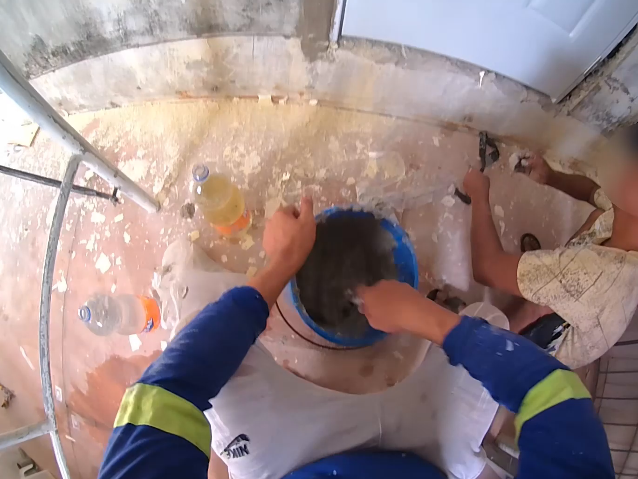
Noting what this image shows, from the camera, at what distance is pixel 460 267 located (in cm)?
82.6

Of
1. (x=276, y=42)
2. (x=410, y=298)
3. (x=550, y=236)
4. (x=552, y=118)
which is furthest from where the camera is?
(x=550, y=236)

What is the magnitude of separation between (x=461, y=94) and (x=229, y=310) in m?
0.932

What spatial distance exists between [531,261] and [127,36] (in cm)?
120.4

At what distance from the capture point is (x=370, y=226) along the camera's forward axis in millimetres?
658

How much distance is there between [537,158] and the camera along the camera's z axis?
0.582 m

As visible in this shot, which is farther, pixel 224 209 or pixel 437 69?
pixel 437 69

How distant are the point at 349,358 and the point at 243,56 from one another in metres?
0.927

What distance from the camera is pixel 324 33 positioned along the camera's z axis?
0.627 m

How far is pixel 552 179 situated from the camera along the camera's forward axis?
56.9 centimetres

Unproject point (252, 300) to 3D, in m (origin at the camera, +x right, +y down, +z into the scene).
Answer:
(-0.084, 0.077, 0.352)

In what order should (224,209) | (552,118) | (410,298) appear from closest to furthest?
(410,298), (224,209), (552,118)

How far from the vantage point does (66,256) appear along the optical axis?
0.738m

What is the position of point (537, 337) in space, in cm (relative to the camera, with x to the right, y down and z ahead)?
(46.3, 21.2, 44.8)

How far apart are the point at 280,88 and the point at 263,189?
0.358 m

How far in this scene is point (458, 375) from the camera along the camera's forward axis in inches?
16.43

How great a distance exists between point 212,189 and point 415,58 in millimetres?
695

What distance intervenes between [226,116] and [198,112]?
0.384 ft

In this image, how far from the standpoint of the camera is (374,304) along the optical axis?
456 mm

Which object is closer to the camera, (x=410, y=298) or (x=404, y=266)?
(x=410, y=298)

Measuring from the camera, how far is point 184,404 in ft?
0.725

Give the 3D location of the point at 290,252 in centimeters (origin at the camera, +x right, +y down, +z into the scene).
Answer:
(-4.2, 1.9, 42.1)
